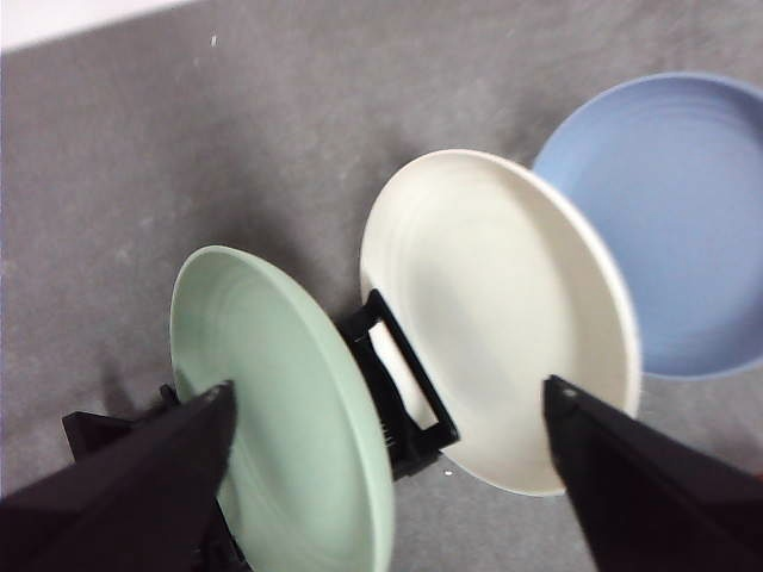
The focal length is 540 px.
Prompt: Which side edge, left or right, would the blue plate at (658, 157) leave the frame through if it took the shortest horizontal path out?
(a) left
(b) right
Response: (b) right

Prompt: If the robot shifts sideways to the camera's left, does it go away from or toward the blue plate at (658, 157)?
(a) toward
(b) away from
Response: (b) away from

